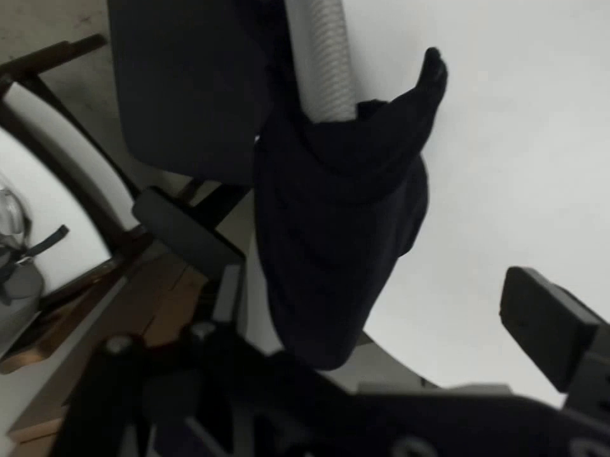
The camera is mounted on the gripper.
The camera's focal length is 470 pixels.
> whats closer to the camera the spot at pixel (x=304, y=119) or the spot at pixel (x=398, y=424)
the spot at pixel (x=398, y=424)
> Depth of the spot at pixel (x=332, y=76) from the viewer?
approx. 25.6 cm
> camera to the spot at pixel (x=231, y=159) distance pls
approx. 93.2 cm
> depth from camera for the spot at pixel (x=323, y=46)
approx. 25.2 cm
